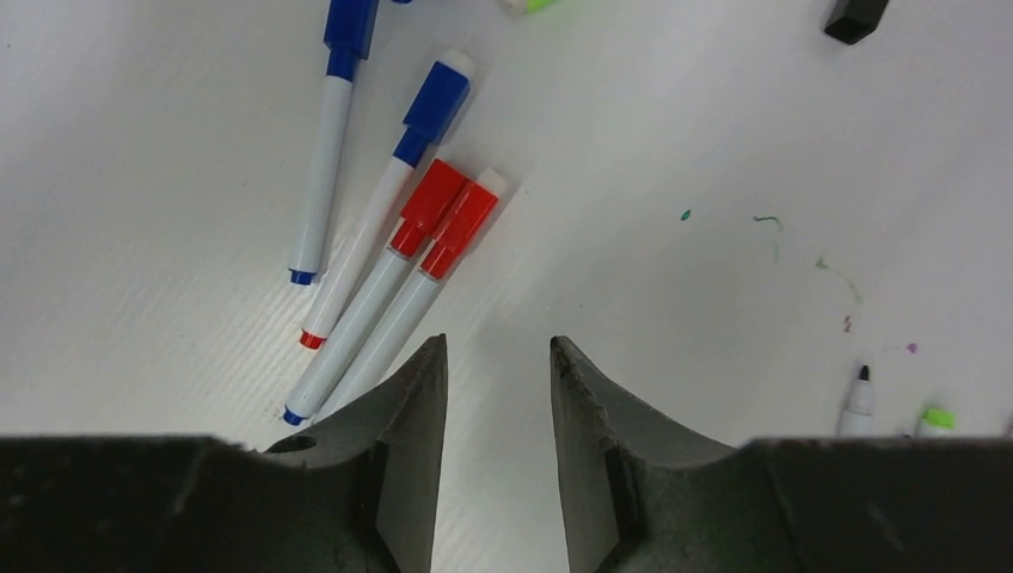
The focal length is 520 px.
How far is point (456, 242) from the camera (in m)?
0.174
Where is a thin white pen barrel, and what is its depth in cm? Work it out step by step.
Location: (311, 235)
Opposite edges: (303, 271), (340, 78)
Apparent size = sqrt((340 - 303)^2 + (271 - 78)^2) = 197 px
True size ≈ 6.8 cm
Depth = focal length * true size / apparent size = 520 * 6.8 / 197 = 17.9 cm
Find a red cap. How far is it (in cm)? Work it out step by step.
Location: (441, 185)
Opposite edges: (397, 249), (453, 168)
Apparent size = sqrt((453 - 397)^2 + (249 - 168)^2) = 98 px
True size ≈ 3.4 cm
Depth = focal length * true size / apparent size = 520 * 3.4 / 98 = 18.0 cm
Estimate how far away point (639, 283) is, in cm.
18.7
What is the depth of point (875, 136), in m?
0.186
